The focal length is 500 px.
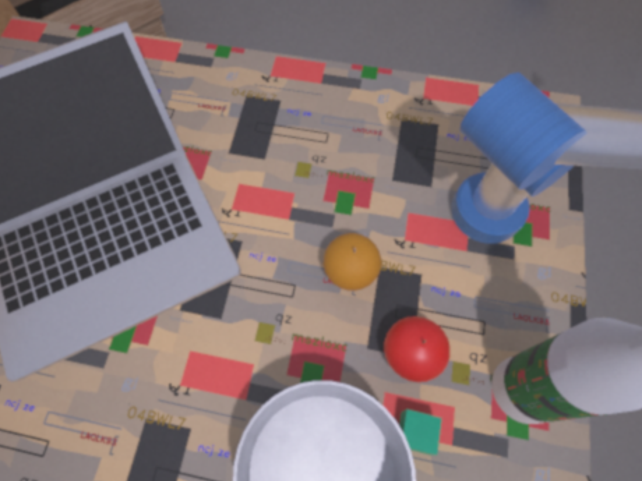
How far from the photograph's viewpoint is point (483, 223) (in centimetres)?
64.2

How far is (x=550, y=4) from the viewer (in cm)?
179.3

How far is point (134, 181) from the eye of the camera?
0.681 metres

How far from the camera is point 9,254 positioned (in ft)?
2.082

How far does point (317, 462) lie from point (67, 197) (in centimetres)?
47.1

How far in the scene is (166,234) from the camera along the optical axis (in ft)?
2.134

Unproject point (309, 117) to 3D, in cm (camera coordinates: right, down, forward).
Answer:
(-1.9, -18.5, 74.4)

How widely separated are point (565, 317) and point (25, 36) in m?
0.921

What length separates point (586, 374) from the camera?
0.411 meters

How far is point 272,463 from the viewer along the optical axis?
1.822 feet

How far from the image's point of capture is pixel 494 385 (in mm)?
590

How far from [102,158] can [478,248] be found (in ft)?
1.690

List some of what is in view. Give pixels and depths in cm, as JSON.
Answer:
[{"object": "pot", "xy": [324, 477], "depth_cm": 55.2}, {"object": "laptop", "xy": [64, 195], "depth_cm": 66.0}, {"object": "bottle", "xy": [607, 365], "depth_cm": 39.5}, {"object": "cube", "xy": [420, 431], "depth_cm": 54.1}]

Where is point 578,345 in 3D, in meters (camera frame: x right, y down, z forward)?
(0.210, 0.085, 0.422)

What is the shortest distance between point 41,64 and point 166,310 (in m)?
0.328
